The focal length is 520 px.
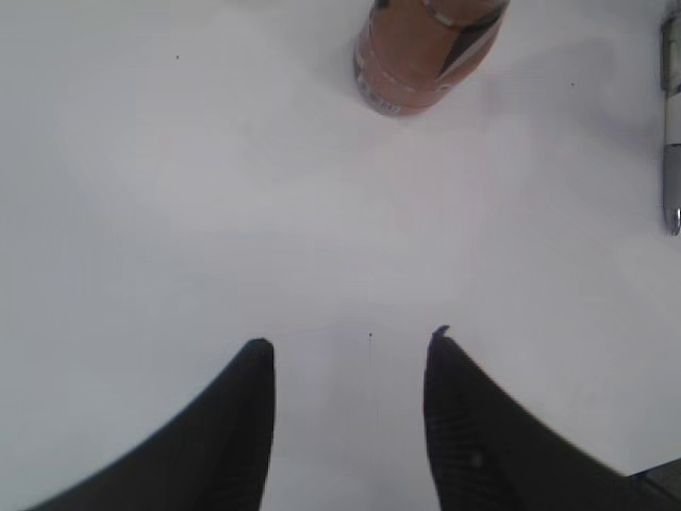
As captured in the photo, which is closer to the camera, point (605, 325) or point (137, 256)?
point (137, 256)

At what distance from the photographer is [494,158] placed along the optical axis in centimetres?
31.4

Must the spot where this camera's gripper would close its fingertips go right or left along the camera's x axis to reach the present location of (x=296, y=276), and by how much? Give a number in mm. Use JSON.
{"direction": "left", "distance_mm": 28}

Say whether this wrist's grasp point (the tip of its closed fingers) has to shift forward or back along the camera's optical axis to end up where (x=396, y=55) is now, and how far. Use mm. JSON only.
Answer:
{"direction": "forward", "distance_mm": 113}

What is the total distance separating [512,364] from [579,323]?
49 mm

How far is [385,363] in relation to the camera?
0.307 m

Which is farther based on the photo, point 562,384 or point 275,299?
point 562,384

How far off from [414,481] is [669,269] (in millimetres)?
204

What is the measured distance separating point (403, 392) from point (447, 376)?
0.721 feet

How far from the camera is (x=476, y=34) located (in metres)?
0.205

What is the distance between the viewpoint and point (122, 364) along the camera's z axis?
0.947 ft

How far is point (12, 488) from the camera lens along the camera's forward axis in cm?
28.2

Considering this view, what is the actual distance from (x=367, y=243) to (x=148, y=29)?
170 millimetres

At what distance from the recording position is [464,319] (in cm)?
31.2

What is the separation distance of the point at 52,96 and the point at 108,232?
0.257 feet

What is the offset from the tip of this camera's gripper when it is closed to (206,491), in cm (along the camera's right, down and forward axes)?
(-1.9, 0.0, -5.5)

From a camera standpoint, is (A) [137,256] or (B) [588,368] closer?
(A) [137,256]

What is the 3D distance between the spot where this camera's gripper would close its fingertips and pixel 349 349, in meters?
0.187

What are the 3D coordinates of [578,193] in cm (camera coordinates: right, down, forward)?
(14.5, -2.7, 32.1)

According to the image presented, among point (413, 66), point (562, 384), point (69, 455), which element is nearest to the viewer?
point (413, 66)

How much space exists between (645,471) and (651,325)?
0.298 ft

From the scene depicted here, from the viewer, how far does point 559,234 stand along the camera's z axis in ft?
1.048

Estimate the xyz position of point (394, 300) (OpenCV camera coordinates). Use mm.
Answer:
(32, 37, 307)

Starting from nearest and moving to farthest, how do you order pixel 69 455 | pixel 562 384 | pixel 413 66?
pixel 413 66 → pixel 69 455 → pixel 562 384

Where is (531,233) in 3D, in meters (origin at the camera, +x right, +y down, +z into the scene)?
(0.115, -0.003, 0.317)

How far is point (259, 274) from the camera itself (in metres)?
0.298

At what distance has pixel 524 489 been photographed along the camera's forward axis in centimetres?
6.5
